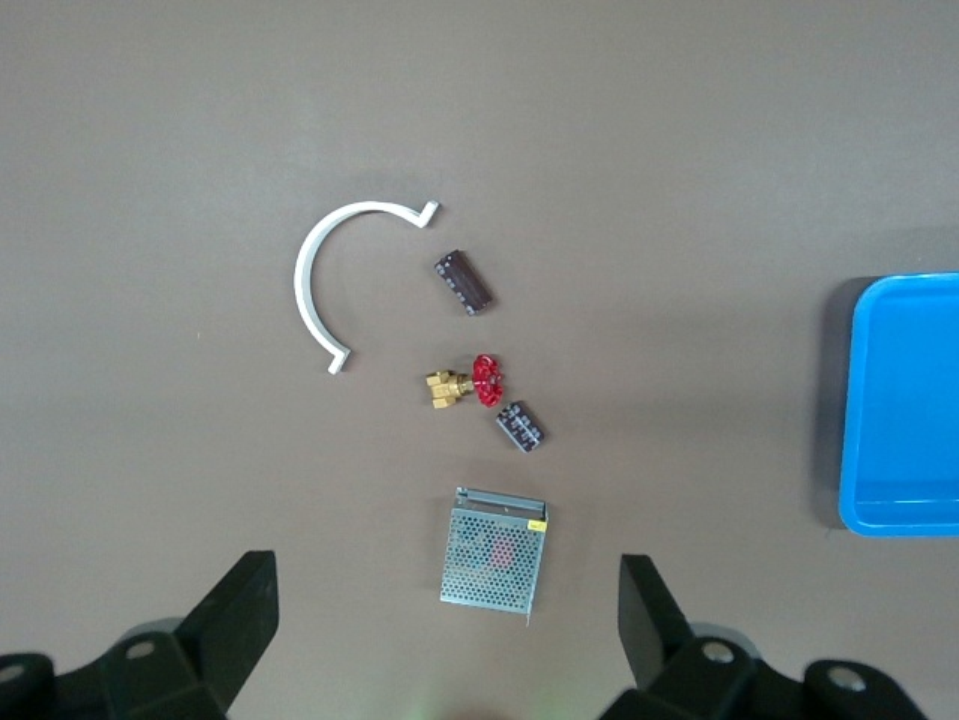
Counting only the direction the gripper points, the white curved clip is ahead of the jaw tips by 40.9 cm.
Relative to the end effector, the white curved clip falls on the left.
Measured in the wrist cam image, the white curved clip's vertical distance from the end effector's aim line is 16.9 cm up.
